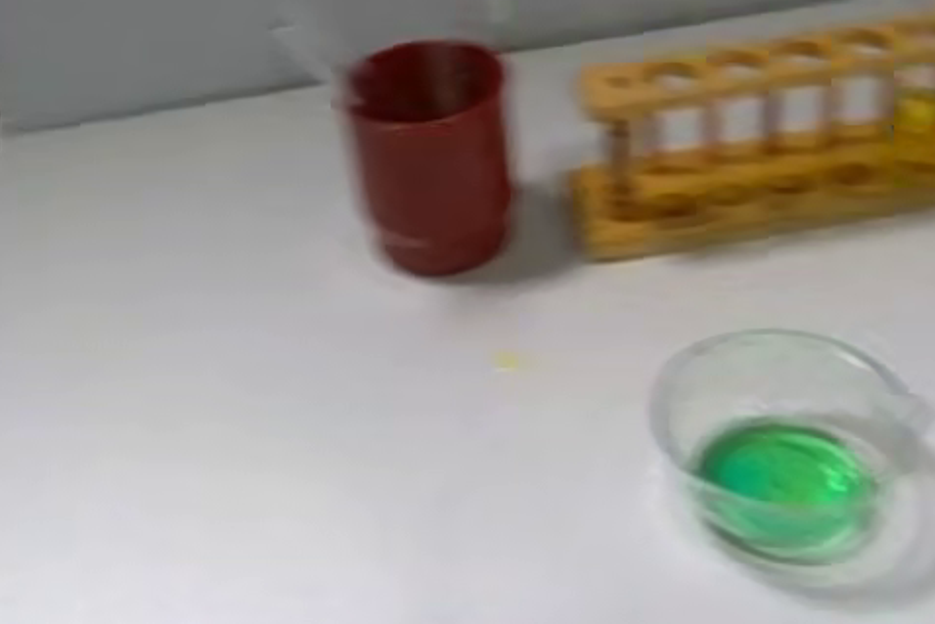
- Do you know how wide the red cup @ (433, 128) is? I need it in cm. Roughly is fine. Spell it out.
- seven centimetres
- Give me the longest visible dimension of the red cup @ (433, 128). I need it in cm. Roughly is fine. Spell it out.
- eleven centimetres
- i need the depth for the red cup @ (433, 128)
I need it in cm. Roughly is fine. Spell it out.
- fifty-six centimetres
